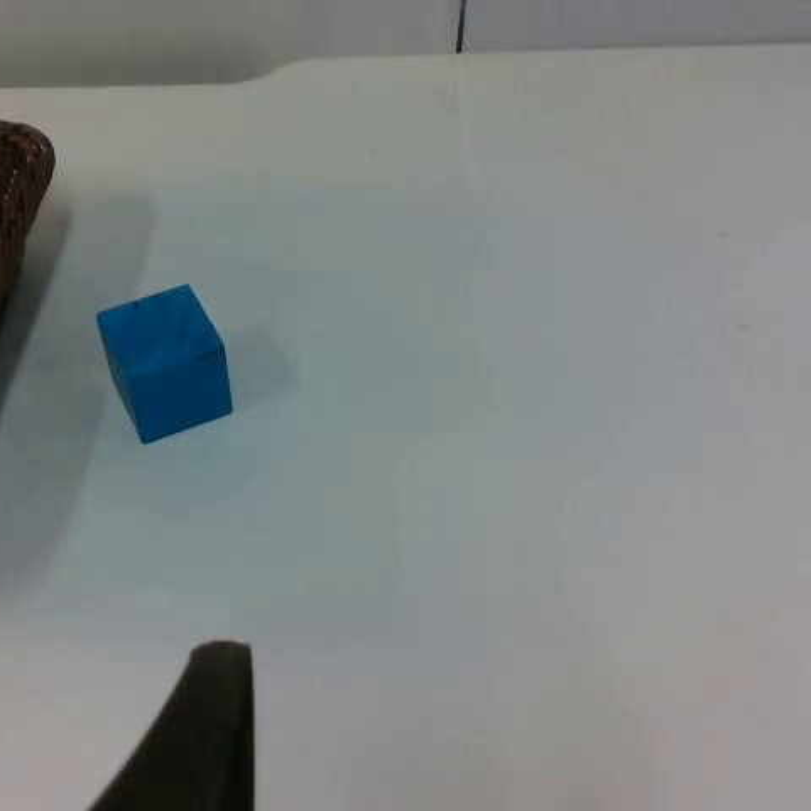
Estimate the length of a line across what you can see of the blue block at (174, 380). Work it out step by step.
Actual size ≈ 6.7 cm
Opposite edges: (145, 297), (191, 426)
Size in pixels = √((191 - 145)² + (426 - 297)²) = 137 px
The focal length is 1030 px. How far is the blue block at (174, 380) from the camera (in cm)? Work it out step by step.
Distance = focal length × actual size / size in pixels = 1030 × 6.7 / 137 = 50.4 cm
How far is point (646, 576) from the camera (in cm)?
44.5
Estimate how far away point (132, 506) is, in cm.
48.5
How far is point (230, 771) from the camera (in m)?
0.09
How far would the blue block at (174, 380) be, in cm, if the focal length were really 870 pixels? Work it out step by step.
Distance = focal length × actual size / size in pixels = 870 × 6.7 / 137 = 42.5 cm
